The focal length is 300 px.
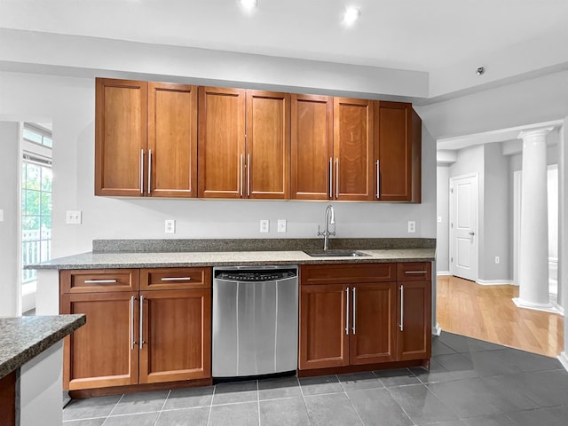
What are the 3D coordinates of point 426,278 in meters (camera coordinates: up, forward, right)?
(-0.54, 2.47, 1.19)

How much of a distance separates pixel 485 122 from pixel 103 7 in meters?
3.31

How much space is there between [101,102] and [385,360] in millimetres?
3053

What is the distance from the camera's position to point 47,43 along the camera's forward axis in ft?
7.64

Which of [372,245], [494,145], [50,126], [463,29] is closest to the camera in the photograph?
[463,29]

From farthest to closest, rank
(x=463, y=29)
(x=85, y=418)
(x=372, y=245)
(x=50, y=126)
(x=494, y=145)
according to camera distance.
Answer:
(x=494, y=145)
(x=50, y=126)
(x=372, y=245)
(x=463, y=29)
(x=85, y=418)

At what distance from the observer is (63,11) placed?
2090 millimetres

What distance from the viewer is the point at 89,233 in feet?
8.48

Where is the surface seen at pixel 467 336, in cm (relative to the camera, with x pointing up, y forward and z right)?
(-131, 312, 193)

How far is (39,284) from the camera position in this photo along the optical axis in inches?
77.5

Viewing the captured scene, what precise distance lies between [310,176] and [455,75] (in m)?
1.72

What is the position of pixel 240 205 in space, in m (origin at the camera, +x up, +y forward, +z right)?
(0.07, 2.83, -0.41)

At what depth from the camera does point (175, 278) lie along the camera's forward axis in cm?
212

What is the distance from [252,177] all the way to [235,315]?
3.65ft

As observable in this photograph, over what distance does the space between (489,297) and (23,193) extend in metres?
6.51

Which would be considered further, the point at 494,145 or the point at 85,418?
the point at 494,145

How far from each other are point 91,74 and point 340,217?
2561mm

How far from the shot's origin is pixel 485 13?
2.12 metres

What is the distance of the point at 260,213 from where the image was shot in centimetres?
287

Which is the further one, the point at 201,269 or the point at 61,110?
the point at 61,110

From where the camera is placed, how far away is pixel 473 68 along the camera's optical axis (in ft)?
8.93

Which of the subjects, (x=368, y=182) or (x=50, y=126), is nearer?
(x=368, y=182)

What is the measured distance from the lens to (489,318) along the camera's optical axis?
3.67 metres
